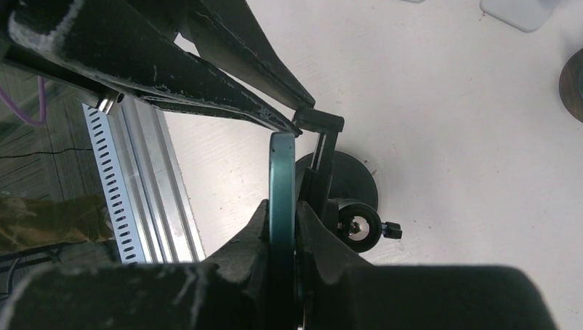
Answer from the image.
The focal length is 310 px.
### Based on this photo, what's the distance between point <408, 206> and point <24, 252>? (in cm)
about 156.5 cm

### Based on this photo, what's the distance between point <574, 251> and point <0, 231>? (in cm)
about 105.6 cm

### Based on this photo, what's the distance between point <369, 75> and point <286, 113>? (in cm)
about 10.8 cm

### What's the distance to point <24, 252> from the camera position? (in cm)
about 127.1 cm

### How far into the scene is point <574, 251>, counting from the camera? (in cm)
about 31.3 cm

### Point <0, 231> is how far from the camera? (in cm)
about 72.8 cm

